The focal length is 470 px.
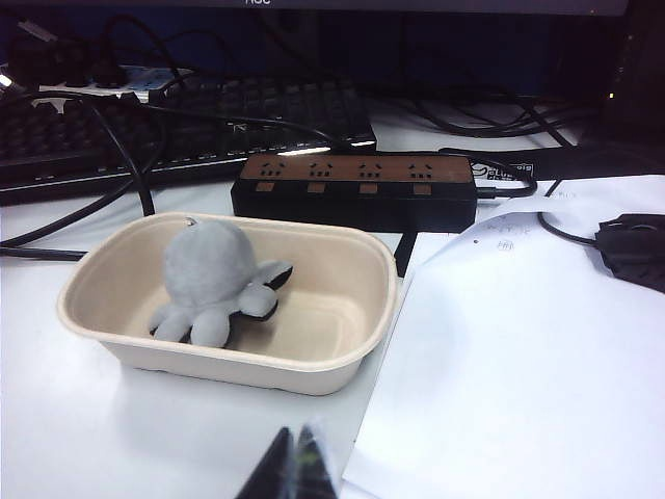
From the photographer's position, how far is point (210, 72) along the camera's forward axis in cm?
60.1

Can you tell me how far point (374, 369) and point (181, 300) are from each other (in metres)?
0.12

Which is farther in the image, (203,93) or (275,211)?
(203,93)

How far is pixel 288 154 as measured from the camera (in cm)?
42.5

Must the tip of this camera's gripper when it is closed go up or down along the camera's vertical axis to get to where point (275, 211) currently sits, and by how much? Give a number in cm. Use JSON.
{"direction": "up", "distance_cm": 6.6}

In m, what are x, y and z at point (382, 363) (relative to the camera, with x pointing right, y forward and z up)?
(0.026, 0.278, -0.068)

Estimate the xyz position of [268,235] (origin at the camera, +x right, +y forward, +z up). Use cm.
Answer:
(-4.6, 31.1, 0.8)

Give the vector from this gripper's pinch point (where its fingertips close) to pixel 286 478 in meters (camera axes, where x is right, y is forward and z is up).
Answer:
(-0.016, 0.130, -0.073)

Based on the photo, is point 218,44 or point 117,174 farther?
point 218,44

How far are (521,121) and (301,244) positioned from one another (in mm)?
326

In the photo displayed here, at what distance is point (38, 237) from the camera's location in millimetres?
377

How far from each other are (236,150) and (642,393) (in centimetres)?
35.3

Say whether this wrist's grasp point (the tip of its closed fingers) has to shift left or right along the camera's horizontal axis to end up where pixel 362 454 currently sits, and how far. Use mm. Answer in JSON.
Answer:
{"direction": "right", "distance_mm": 21}

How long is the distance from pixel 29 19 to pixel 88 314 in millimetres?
420

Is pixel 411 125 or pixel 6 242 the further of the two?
pixel 411 125

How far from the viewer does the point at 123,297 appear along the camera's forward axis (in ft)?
1.00

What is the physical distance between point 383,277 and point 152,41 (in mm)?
494

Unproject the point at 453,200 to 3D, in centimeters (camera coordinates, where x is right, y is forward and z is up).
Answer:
(8.8, 36.0, 3.6)

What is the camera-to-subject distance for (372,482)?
22.3 centimetres

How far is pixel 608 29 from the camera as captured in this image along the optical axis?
44.7 centimetres

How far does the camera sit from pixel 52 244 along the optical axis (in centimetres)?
37.5

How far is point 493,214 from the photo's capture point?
0.36 metres

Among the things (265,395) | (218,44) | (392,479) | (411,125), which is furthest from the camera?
(218,44)

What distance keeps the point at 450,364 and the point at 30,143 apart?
1.354 ft

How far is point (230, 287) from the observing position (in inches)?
9.85

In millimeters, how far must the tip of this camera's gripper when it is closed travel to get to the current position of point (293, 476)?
149

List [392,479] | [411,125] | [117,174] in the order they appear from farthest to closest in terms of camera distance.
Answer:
1. [411,125]
2. [117,174]
3. [392,479]
